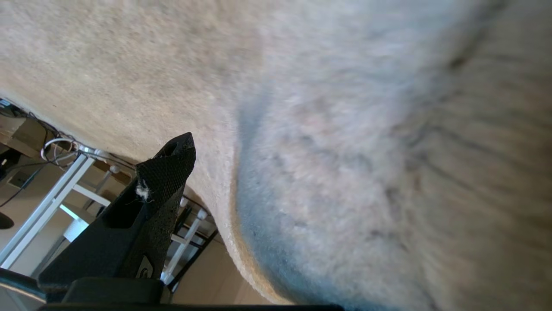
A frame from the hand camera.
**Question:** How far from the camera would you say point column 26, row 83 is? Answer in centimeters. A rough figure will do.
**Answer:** 40 cm

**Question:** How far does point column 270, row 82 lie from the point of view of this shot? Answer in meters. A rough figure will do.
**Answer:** 0.12 m

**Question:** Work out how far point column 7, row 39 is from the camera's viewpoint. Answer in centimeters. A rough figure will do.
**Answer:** 26 cm

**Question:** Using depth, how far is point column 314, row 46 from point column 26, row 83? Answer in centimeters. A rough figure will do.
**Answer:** 49 cm

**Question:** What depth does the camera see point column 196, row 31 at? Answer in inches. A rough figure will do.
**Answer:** 5 in

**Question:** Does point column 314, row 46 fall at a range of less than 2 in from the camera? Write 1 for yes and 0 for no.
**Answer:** 0

